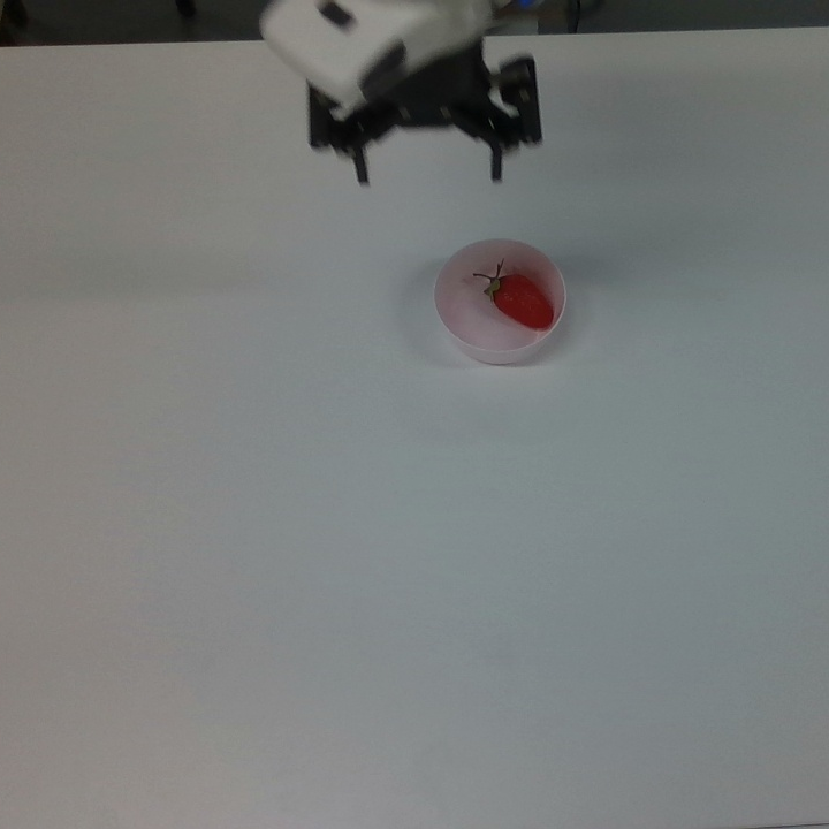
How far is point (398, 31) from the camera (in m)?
0.516
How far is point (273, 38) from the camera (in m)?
0.524
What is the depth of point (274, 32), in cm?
52.2
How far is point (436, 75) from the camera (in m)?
0.578
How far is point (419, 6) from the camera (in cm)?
51.3
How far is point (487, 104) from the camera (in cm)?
66.9
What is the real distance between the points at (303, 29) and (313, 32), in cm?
0.6
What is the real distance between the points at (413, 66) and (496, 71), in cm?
8.1
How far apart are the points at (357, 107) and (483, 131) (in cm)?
8.4
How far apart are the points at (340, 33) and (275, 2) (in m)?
0.040
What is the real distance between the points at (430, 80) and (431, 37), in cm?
4.8
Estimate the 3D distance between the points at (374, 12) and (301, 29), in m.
0.038
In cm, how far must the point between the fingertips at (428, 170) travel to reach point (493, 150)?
5.8
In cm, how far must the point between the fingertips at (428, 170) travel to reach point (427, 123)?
6.8
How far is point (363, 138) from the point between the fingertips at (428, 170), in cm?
6.9
